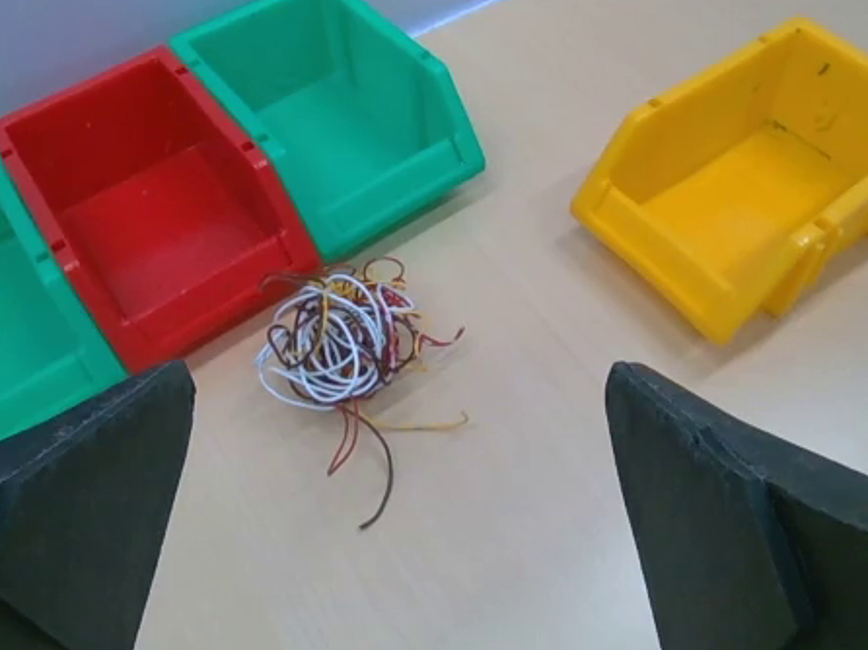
Input: From the jaws, how far left or right is the yellow bin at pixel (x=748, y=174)?
A) 209 millimetres left
B) 209 millimetres right
Output: B
Input: Along the gripper's pointing direction, would the yellow bin lie beyond a 130 millimetres advance?
A) No
B) Yes
Output: B
